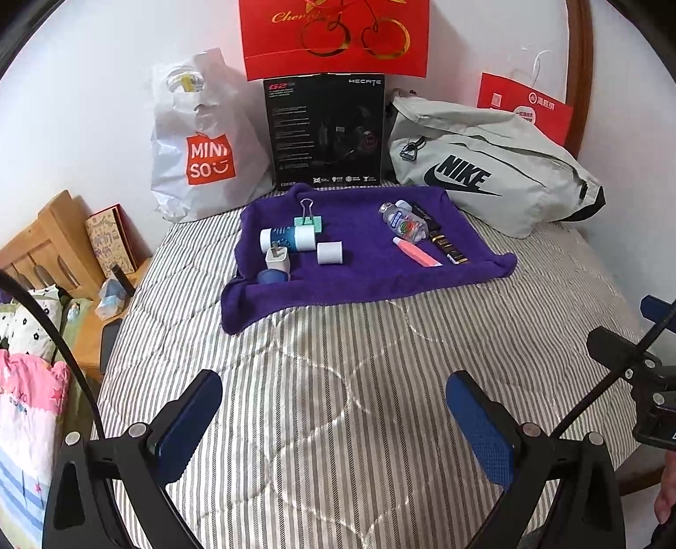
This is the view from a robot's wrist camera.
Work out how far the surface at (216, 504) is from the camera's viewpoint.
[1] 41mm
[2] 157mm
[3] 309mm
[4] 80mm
[2] 157mm

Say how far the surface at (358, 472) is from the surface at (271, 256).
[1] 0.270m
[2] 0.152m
[1] 0.270m

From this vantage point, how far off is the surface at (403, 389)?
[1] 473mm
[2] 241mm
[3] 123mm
[2] 241mm

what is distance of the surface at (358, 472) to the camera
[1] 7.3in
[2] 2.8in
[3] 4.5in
[1] 7.3in

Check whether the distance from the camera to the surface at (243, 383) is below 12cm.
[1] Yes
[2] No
[2] No

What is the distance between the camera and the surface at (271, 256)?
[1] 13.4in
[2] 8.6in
[1] 13.4in

